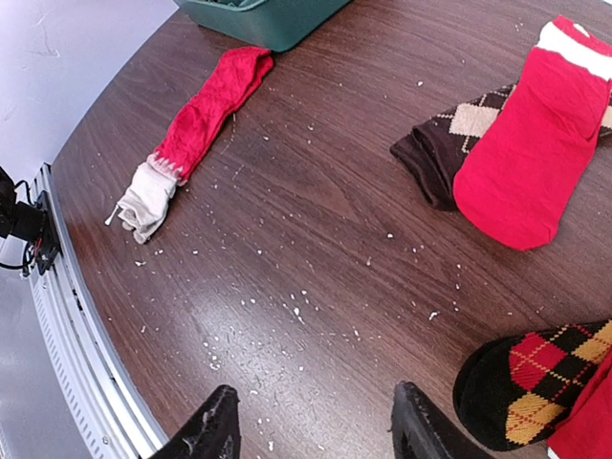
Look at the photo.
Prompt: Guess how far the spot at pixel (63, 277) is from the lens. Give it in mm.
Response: 384

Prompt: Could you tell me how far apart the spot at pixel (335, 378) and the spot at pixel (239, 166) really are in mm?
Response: 214

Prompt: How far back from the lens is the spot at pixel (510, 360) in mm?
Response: 167

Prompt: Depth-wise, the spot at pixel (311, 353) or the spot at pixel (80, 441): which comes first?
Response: spot at pixel (311, 353)

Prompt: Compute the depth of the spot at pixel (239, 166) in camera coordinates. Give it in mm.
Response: 315

